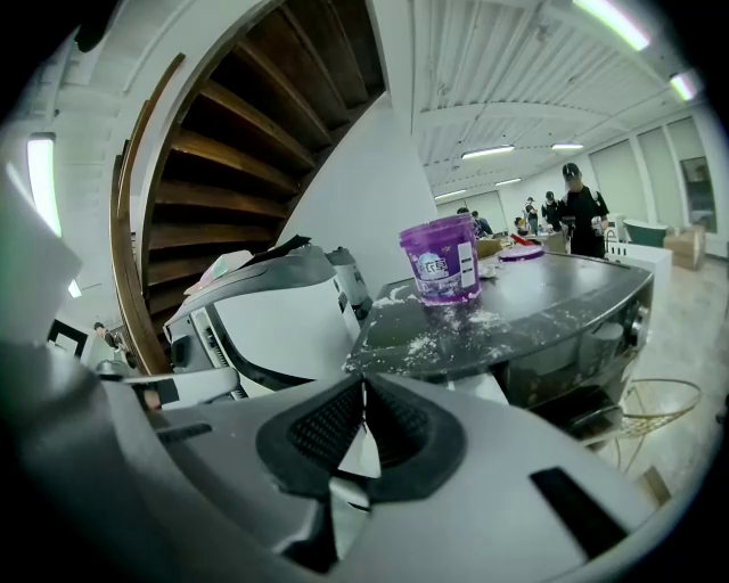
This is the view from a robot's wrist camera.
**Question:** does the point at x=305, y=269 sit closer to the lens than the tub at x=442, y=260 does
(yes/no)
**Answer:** no

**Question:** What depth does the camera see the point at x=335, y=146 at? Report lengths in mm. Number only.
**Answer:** 1302

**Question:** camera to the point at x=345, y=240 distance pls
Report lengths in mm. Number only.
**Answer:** 1554

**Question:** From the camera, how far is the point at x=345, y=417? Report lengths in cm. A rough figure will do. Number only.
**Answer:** 9

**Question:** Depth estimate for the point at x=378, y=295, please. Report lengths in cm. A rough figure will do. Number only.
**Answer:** 55

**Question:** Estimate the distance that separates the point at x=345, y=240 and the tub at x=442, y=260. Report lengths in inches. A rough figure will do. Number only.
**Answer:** 53

